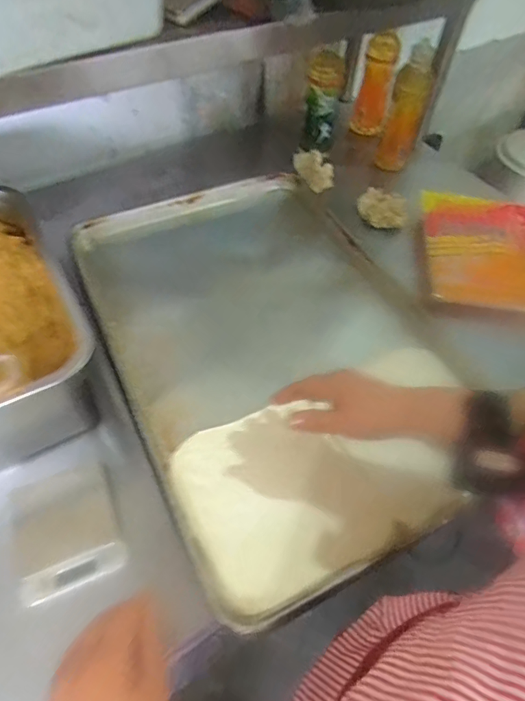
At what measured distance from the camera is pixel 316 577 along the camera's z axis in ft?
1.46

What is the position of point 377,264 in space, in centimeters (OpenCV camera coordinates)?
(17.5, -13.1, 69.7)

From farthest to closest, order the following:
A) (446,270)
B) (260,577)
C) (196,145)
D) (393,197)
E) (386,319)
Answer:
1. (196,145)
2. (393,197)
3. (446,270)
4. (386,319)
5. (260,577)

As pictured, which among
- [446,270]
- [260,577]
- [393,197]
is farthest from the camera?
[393,197]

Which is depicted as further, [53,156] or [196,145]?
[196,145]

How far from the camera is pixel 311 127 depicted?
3.080ft

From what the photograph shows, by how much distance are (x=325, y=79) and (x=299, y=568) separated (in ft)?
2.64

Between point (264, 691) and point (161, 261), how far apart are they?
960 millimetres

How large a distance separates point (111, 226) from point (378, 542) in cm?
58.2

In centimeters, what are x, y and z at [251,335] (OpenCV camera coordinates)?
(-1.5, -2.2, 66.3)

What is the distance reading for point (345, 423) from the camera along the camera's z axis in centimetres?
43.8

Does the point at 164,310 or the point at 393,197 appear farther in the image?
the point at 393,197

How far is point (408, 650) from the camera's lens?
1.189 feet

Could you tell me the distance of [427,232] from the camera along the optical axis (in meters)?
0.85

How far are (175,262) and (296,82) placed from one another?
2.033 ft

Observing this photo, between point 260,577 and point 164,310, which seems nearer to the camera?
point 260,577

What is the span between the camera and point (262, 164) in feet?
3.41

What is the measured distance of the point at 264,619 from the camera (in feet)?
1.34

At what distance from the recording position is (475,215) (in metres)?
0.83

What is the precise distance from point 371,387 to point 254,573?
0.702 feet

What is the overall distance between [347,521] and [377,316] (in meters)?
0.29

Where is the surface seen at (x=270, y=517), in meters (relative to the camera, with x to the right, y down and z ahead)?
(0.008, 0.176, 0.483)

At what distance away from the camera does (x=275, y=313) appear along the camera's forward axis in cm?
67.4
